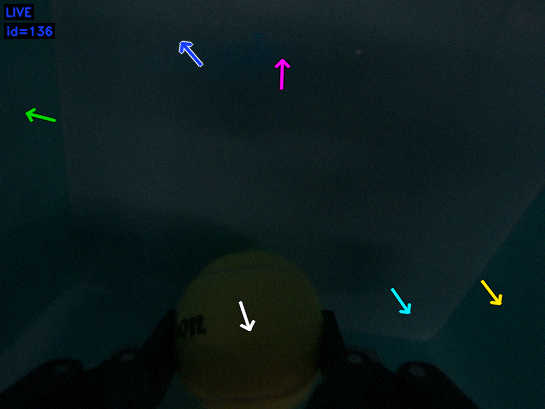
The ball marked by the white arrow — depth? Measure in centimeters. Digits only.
11.8

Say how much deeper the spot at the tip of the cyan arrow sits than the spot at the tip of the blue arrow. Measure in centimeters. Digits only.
7.4

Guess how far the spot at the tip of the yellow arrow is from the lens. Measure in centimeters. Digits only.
16.7

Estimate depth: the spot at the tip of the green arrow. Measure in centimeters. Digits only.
11.8

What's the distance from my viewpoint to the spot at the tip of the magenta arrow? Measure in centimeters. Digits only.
12.7

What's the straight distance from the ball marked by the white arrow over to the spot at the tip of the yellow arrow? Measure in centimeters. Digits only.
13.3

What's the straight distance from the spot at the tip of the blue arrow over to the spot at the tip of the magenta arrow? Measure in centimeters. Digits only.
3.8

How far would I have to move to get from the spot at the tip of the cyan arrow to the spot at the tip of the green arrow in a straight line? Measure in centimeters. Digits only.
21.2

